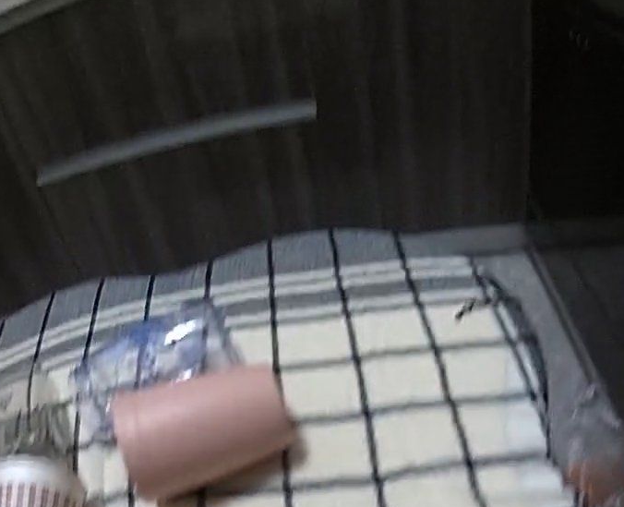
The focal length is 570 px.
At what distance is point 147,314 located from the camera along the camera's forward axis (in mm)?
533

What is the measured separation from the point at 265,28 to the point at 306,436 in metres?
0.82

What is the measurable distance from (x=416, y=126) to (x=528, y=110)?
22.4cm

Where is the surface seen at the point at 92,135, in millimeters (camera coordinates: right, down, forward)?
(-439, -259, 1083)

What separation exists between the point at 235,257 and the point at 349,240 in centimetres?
11.6

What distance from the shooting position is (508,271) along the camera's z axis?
1.16 metres

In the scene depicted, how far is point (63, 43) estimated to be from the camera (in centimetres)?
96.4

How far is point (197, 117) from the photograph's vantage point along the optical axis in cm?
108.2

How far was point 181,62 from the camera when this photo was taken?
1.01 meters

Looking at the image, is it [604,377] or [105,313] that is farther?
[604,377]

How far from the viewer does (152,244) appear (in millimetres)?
1240

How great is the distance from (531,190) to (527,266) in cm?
17.0

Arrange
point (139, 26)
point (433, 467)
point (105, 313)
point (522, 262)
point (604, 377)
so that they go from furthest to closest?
point (522, 262)
point (139, 26)
point (604, 377)
point (105, 313)
point (433, 467)

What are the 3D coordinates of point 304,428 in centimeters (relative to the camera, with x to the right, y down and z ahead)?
(-0.6, 12.3, 38.9)

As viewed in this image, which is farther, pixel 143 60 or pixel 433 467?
pixel 143 60

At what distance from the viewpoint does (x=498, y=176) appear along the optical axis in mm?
1161

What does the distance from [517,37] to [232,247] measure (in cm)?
73.9

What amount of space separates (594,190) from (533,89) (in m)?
0.30

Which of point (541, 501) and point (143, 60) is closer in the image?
point (541, 501)

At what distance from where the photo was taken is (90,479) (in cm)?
38.5

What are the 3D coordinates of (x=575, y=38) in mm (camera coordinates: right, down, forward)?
(382, -353, 763)

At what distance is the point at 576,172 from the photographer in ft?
2.84

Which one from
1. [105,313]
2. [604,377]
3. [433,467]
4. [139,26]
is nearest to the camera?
[433,467]
